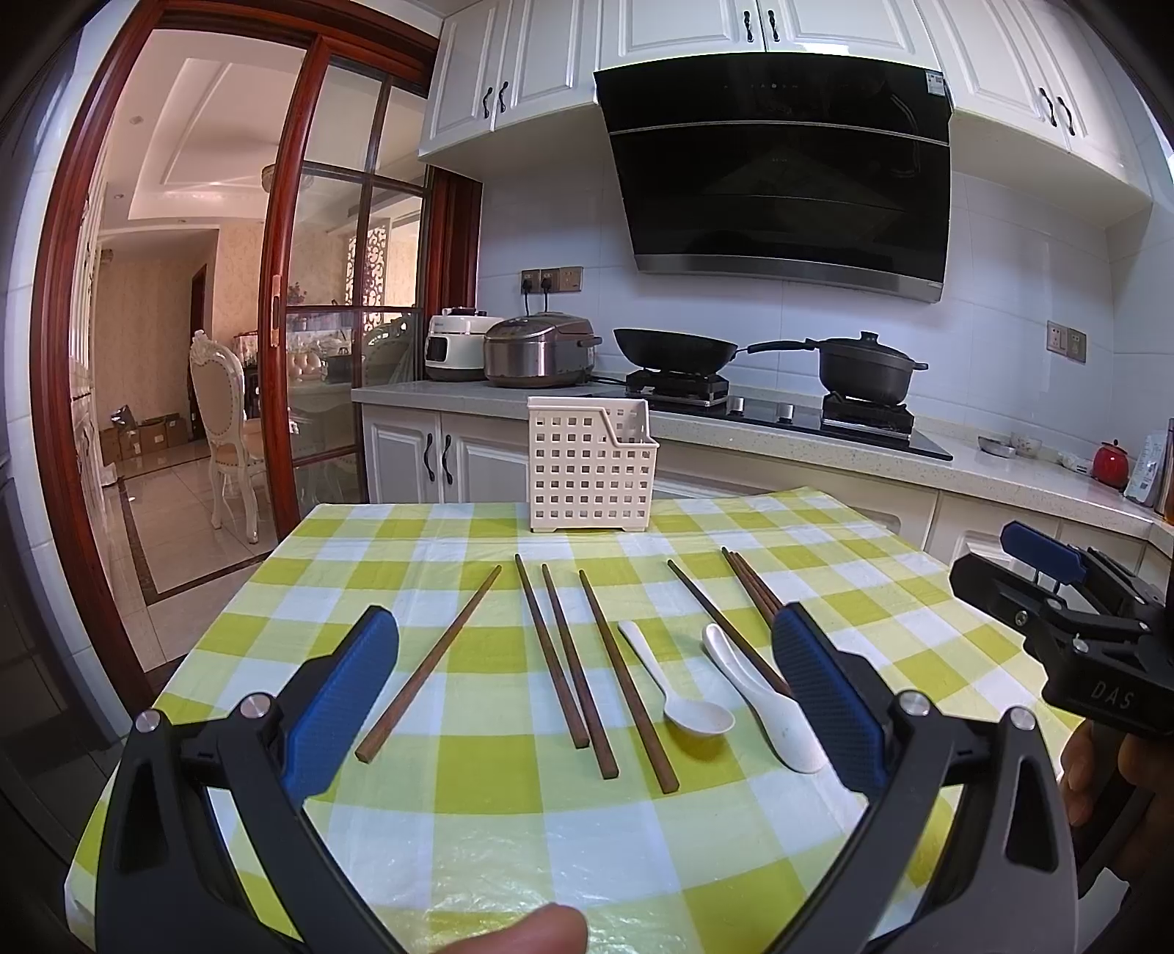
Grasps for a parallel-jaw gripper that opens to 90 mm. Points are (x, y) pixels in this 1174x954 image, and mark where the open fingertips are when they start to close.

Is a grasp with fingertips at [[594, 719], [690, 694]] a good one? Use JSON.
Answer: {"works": false, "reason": "slips"}

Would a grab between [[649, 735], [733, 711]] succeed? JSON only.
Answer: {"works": true}

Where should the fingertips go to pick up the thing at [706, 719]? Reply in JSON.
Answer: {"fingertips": [[643, 716], [747, 729]]}

